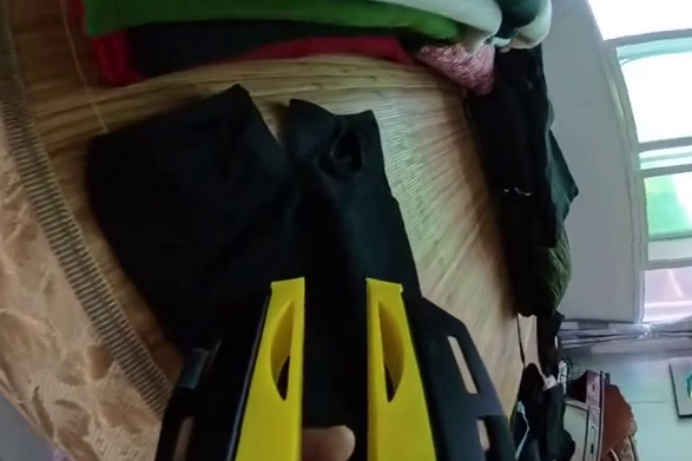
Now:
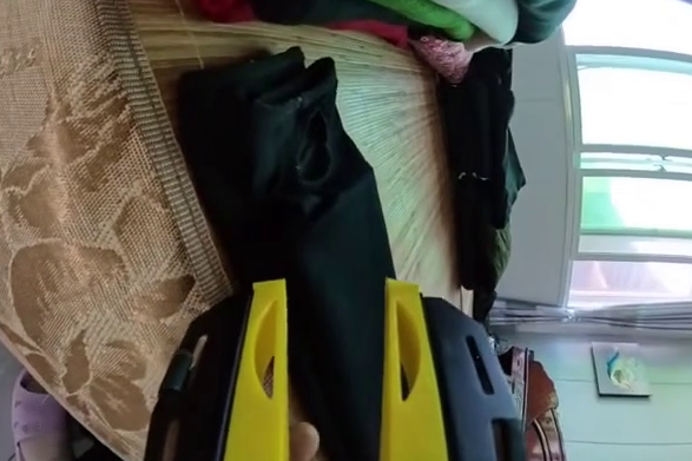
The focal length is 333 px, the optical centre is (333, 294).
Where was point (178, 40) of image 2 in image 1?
[81, 115]
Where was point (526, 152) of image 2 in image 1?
[577, 160]
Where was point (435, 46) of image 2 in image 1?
[439, 56]
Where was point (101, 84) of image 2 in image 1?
[11, 174]
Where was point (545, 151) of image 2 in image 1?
[602, 156]
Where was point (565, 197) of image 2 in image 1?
[628, 203]
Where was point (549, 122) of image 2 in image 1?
[602, 124]
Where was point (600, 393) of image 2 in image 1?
[680, 414]
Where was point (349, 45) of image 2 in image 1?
[326, 71]
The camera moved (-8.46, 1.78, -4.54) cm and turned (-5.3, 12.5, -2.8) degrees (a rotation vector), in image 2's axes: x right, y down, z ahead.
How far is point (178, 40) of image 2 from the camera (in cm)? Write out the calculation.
In image 1: (81, 115)
Lens distortion: too large to triangulate
Estimated depth ≈ 14.5 cm
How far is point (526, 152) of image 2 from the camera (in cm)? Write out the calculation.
In image 1: (577, 160)
Lens distortion: too large to triangulate
Estimated depth ≈ 214.6 cm
